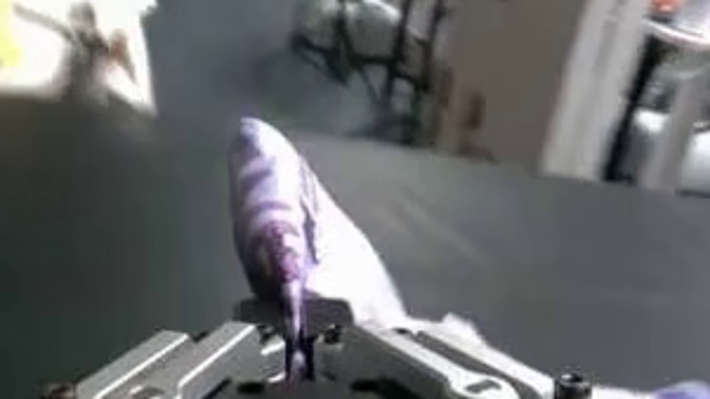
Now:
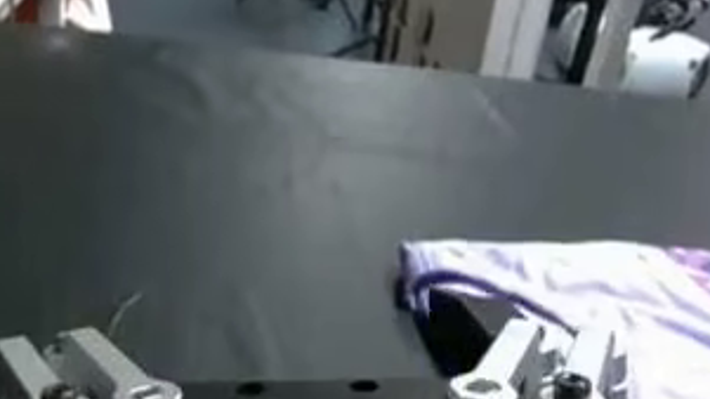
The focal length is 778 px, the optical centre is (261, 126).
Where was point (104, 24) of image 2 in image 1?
[144, 96]
